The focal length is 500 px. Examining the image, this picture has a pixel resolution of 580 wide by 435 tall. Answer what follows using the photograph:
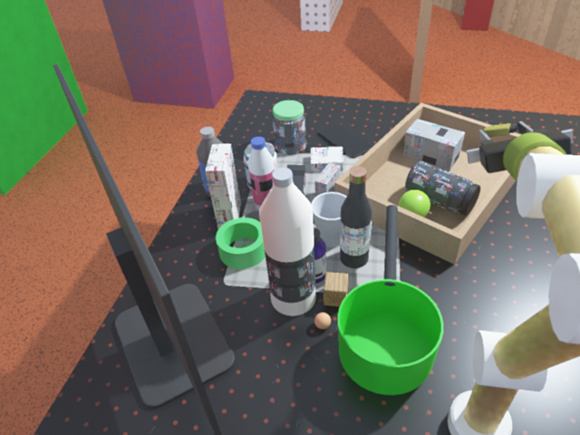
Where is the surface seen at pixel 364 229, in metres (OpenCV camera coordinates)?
(0.143, 0.023, 0.946)

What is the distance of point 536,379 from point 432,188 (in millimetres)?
550

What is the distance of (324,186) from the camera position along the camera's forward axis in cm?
109.8

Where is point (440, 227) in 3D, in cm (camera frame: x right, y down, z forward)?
(30.0, 1.9, 98.7)

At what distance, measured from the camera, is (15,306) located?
1847 millimetres

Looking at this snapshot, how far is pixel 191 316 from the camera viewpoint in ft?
3.10

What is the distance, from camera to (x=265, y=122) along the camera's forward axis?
143.3 cm

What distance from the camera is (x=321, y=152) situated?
1.26 meters

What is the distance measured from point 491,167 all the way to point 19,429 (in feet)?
5.10

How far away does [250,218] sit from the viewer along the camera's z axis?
1076mm

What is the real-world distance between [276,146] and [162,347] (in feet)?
2.08

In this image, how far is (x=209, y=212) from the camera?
1171 millimetres

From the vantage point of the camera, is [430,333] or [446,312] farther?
[446,312]

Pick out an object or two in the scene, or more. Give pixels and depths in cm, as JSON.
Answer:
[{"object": "pot", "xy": [389, 328], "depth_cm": 90.9}, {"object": "bottle", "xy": [355, 221], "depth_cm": 92.7}, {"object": "cup", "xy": [328, 209], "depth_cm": 107.5}]

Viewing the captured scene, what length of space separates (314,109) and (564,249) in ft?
3.65

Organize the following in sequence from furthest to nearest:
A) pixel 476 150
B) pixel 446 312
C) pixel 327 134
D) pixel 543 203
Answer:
pixel 327 134 → pixel 446 312 → pixel 476 150 → pixel 543 203

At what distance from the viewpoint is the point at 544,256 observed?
3.330ft
